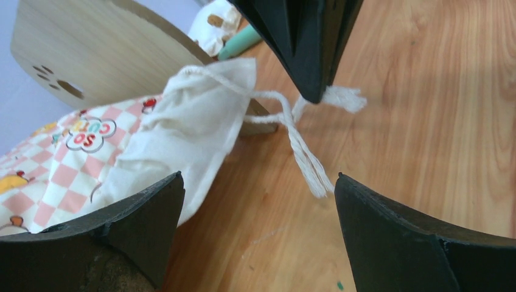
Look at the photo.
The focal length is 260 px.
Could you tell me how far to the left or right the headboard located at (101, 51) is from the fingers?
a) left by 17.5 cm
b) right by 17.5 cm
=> a) left by 17.5 cm
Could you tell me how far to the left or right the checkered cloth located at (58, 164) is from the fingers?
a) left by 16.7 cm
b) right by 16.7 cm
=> a) left by 16.7 cm
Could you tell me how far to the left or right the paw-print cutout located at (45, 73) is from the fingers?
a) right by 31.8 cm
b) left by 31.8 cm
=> b) left by 31.8 cm
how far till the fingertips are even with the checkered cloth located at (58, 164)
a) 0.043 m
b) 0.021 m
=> a) 0.043 m
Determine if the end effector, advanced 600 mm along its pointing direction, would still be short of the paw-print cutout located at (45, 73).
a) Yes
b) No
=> b) No
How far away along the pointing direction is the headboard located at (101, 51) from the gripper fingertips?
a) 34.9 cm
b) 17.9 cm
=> b) 17.9 cm
